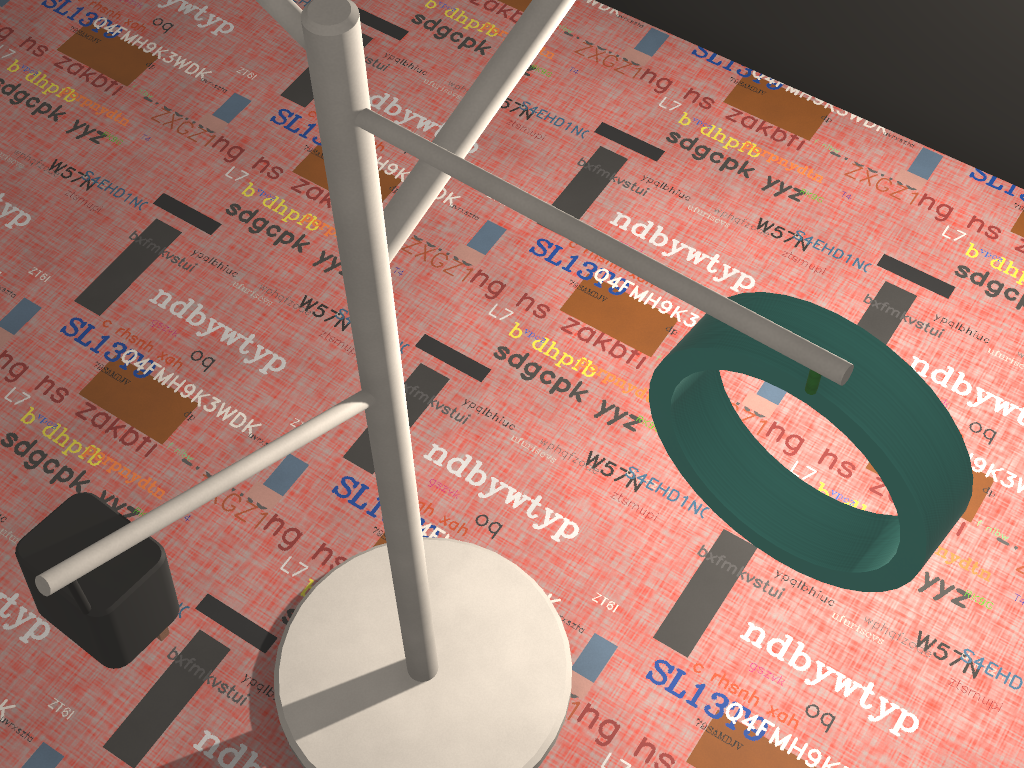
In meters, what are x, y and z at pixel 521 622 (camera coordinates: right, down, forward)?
(0.005, 0.124, 0.806)

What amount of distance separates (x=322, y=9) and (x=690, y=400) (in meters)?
0.154

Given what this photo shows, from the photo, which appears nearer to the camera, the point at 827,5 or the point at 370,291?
the point at 370,291

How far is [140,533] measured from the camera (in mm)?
483

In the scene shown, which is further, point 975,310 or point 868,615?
point 975,310

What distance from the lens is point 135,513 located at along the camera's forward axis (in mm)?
859

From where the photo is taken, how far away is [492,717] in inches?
30.59

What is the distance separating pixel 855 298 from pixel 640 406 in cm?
15.4

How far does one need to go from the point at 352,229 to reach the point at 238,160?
1.774 feet

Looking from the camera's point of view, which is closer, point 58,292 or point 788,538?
point 788,538

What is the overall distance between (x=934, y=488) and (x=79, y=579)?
0.871 feet

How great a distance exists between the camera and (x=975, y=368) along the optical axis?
35.74 inches

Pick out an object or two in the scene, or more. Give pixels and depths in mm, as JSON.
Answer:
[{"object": "charger", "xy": [110, 589], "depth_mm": 491}]

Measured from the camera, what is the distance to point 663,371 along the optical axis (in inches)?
17.23

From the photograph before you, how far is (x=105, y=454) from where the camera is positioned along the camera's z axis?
881mm

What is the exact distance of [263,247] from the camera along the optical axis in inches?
37.91

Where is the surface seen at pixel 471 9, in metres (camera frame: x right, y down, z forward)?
(-0.028, -0.261, 1.078)

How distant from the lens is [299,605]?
814mm
